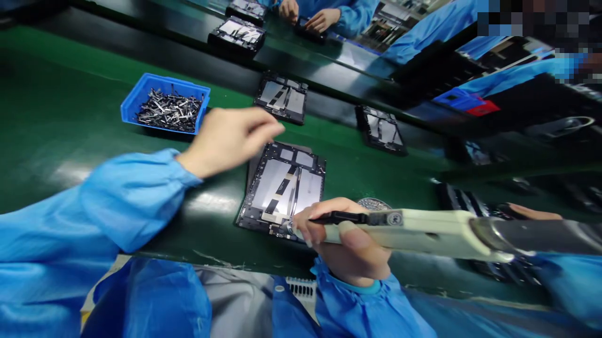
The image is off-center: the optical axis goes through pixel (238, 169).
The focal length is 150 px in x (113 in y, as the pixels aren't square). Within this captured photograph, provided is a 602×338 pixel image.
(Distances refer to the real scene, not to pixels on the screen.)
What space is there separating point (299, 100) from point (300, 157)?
0.900ft

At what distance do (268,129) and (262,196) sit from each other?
15.7 centimetres

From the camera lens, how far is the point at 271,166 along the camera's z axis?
30.2 cm

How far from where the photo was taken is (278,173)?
299mm

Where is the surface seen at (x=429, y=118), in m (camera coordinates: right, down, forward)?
(0.969, -0.341, 0.755)

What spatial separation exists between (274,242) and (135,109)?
0.388 m

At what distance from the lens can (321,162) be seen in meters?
0.341

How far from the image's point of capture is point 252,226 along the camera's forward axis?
244 millimetres

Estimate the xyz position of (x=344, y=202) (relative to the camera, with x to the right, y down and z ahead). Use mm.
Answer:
(102, 43, 144)

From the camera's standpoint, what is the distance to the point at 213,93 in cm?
39.9

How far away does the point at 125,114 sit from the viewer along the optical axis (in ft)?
0.789

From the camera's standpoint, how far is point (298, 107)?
43.2cm

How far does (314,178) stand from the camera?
1.043 ft

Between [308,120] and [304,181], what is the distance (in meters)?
0.260

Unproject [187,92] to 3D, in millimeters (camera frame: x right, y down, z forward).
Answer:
(-108, -208, 304)

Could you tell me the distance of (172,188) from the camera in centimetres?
14.1

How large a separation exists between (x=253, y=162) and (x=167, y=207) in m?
0.191
